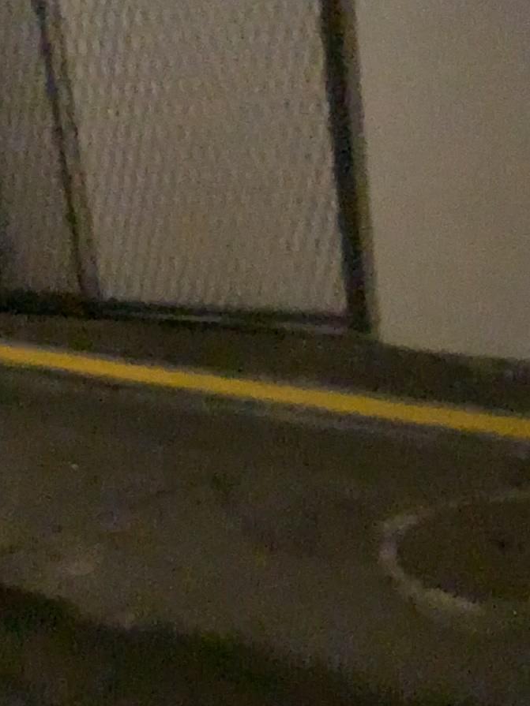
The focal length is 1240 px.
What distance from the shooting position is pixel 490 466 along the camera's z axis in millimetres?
3912

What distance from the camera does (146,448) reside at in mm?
4367

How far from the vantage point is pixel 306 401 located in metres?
4.65

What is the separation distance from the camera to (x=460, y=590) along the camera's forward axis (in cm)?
315

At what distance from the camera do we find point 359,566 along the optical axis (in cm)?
333

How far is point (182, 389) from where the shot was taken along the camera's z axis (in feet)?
16.2

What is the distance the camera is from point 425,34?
15.7ft

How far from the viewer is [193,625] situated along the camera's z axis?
311 cm
